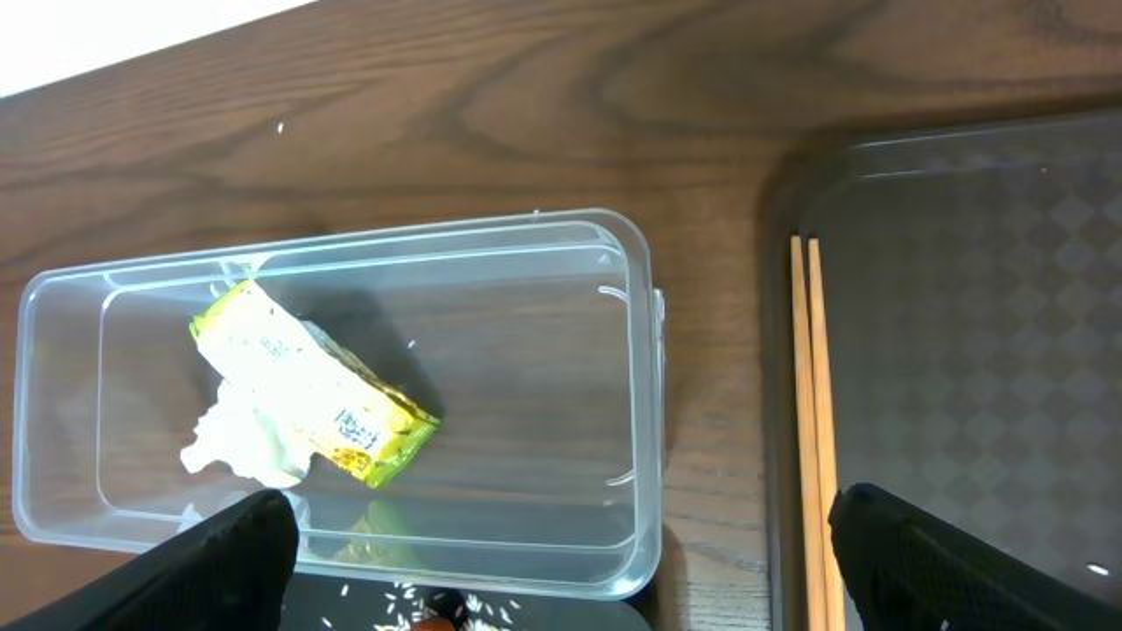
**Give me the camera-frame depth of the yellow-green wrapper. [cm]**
29.4 centimeters.

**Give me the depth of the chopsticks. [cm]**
25.6 centimeters.

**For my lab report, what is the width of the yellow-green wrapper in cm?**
4.9 centimeters.

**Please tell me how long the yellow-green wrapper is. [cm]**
13.0 centimeters.

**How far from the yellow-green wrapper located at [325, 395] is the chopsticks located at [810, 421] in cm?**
23.8 centimeters.

